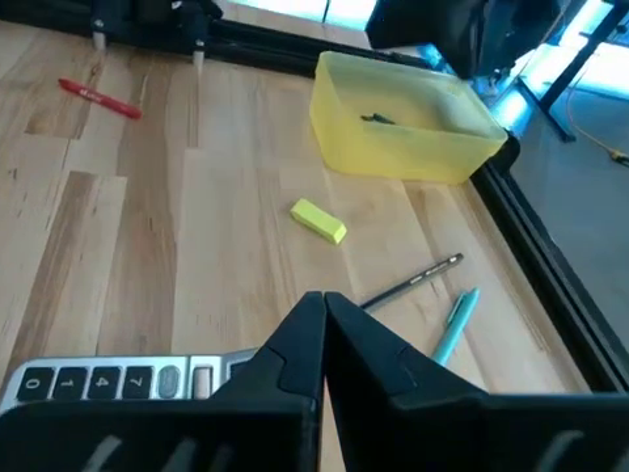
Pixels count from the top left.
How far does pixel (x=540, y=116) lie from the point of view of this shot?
293.3 centimetres
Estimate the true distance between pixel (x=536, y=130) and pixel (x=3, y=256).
303.9 centimetres
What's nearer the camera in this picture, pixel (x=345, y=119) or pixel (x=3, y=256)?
pixel (x=3, y=256)
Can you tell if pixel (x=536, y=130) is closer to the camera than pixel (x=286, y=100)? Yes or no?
no
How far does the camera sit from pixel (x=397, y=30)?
32.8 centimetres
